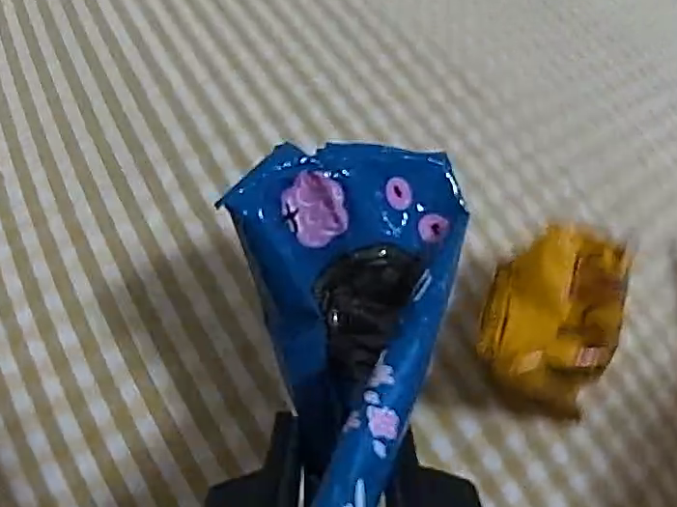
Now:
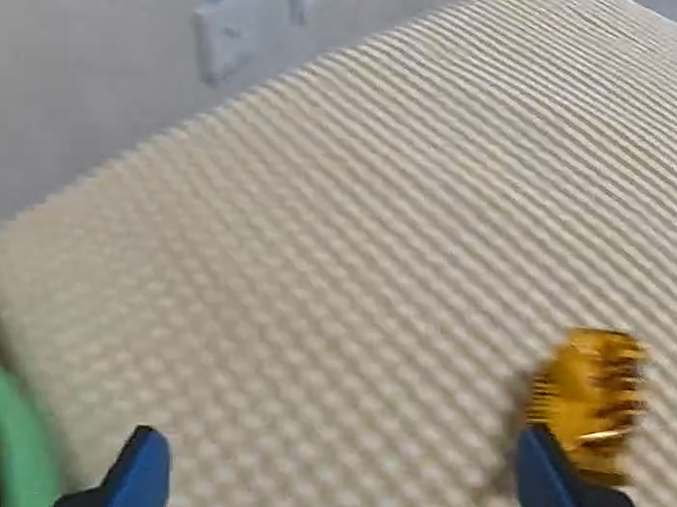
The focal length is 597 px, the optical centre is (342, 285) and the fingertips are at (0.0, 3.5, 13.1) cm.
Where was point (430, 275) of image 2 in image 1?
[386, 127]
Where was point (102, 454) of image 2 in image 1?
out of view
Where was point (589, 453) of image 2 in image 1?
[549, 374]
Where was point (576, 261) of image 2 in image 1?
[559, 150]
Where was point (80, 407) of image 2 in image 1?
out of view
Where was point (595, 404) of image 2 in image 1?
[561, 317]
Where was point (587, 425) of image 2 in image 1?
[547, 341]
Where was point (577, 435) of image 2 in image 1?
[534, 350]
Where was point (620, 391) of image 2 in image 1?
[593, 307]
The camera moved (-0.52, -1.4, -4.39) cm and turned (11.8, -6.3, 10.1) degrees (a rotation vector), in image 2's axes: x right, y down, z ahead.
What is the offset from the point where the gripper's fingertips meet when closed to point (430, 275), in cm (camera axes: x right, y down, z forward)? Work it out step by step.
Same point in image 1: (386, 127)
Lens distortion: too large to triangulate
Depth ≈ 26.8 cm
Right of the camera = (x − centre x) × depth / focal length = (430 − 342) × 26.8 / 597 = 4.0 cm
Down from the camera = (y − centre y) × depth / focal length = (275 − 285) × 26.8 / 597 = -0.4 cm
From the fingertips = (right, down, depth) − fingertips = (4.0, -0.4, 26.8) − (0.0, 3.5, 13.1) = (4.0, -3.9, 13.7) cm
Is that point where the fingertips would close? no
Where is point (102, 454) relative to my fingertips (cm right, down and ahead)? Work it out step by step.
Same point in image 1: out of view, so can't triangulate
Depth ≈ 21.6 cm
Right of the camera ≈ -9.5 cm
Down from the camera ≈ 6.7 cm
From the fingertips = (right, down, depth) − fingertips = (-9.5, 6.7, 21.6) − (0.0, 3.5, 13.1) = (-9.5, 3.2, 8.5) cm
Is that point where the fingertips would close? no
